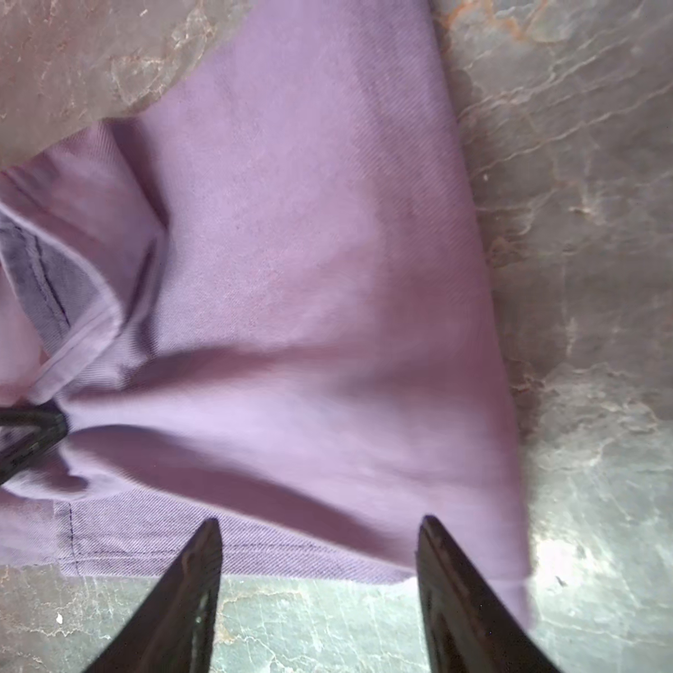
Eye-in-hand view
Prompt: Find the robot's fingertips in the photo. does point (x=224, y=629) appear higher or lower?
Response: In the photo, point (x=224, y=629) appears lower than the robot's fingertips.

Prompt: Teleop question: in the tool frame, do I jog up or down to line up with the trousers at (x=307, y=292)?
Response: In the end effector's frame, pointing straight at the trousers at (x=307, y=292) requires the gripper to move up.

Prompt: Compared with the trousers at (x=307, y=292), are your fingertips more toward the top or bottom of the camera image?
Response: The fingertips are closer to the bottom edge than the trousers at (x=307, y=292).

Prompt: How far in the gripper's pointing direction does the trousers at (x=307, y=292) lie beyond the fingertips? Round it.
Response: The along-axis distance from the fingertips to the trousers at (x=307, y=292) works out to 8cm.

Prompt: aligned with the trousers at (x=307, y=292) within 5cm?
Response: yes

